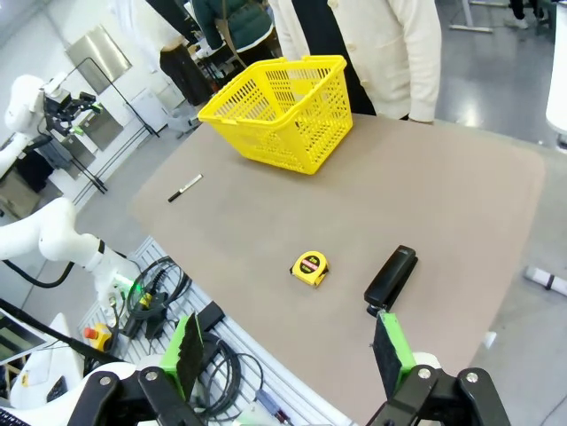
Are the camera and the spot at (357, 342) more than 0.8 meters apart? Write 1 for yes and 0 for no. 0
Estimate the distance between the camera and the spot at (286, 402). 0.59 meters
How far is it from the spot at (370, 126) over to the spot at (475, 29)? 2.85 meters
